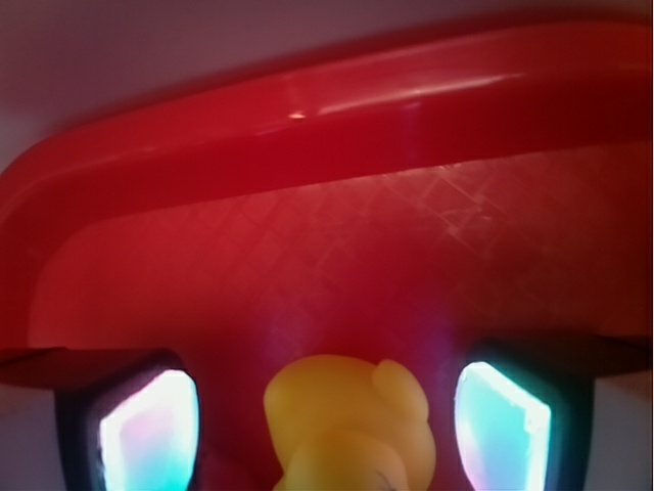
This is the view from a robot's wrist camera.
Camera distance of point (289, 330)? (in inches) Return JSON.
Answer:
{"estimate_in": 3.3}
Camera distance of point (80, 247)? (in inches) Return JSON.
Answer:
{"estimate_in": 3.9}
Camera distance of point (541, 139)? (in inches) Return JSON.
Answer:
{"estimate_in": 2.8}
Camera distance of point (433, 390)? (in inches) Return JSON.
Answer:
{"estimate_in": 3.0}
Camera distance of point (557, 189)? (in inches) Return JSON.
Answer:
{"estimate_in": 2.8}
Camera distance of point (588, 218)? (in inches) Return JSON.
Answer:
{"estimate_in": 2.8}
